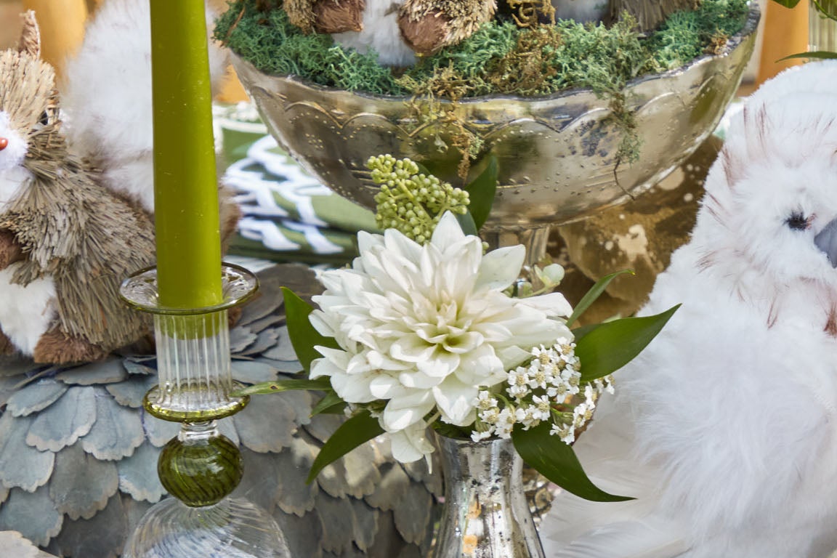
How long is the reindeer moss clump in reality? [metres]
0.24 meters
I'd like the distance from the camera to the reindeer moss clump. [metres]
1.22 meters
How far back from the lens is the white owl figurine at (773, 375)? [metres]
1.28 meters
What's the distance between the glass candlestick holder at (202, 506) and the white owl figurine at (773, 375)? [metres]
0.27 meters
